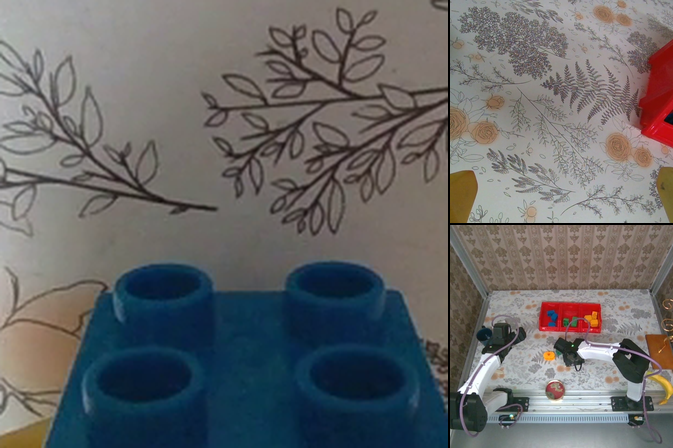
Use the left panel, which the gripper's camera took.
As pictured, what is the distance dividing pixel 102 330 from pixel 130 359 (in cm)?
1.3

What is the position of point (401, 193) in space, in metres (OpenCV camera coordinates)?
(0.020, -0.004, 0.096)

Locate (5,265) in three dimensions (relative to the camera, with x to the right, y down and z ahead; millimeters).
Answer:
(-25, 5, 100)

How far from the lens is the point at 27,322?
0.335 feet

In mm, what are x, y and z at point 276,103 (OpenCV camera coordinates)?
(6, -13, 93)

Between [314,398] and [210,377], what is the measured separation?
0.013m

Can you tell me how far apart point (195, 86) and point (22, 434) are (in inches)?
1.60

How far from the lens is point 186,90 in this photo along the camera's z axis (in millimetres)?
93

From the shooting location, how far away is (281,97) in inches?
3.65

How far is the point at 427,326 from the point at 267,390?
0.031 metres

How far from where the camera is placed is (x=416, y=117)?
9.3 cm

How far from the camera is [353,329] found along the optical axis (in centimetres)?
8.4

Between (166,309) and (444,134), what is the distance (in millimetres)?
36

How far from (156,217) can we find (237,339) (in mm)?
19

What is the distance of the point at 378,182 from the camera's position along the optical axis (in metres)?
0.096

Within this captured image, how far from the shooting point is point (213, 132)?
3.71 inches

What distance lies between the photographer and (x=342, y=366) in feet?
0.248

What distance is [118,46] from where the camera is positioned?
0.091 meters
